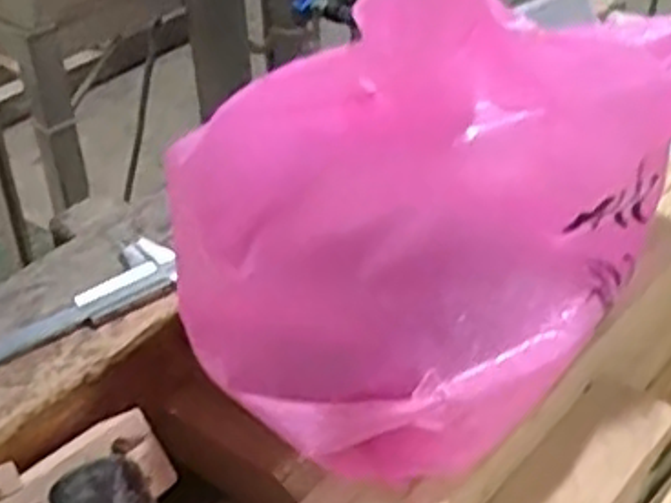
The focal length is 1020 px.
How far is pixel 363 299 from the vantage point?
50.4 centimetres

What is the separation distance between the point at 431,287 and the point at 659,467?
18.2 centimetres

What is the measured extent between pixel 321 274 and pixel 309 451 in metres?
0.09

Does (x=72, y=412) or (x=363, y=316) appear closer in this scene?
(x=363, y=316)

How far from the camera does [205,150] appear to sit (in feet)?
1.60

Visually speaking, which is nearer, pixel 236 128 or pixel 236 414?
pixel 236 128

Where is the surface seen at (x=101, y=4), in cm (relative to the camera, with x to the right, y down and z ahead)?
(-28.7, -30.3, 123.9)

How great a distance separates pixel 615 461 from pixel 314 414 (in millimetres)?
176

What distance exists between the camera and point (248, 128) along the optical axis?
487 millimetres

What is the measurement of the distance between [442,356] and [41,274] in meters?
0.28

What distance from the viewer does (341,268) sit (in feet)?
1.65

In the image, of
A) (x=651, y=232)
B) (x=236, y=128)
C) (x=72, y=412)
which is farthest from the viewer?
(x=651, y=232)

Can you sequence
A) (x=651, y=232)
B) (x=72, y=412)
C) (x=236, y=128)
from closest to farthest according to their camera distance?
1. (x=236, y=128)
2. (x=72, y=412)
3. (x=651, y=232)

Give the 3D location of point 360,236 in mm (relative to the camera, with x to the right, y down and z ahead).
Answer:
(12, -8, 507)

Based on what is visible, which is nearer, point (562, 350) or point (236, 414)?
point (562, 350)

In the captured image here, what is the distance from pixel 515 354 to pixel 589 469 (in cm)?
8.3

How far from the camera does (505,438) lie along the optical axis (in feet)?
1.69

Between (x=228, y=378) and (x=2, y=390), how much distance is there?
0.445 feet

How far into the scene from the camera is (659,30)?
24.17 inches

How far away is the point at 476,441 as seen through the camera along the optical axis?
495 mm

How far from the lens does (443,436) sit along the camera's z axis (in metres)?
0.49

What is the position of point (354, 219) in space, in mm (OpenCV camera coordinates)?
(9, -16, 507)

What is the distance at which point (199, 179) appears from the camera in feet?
1.61
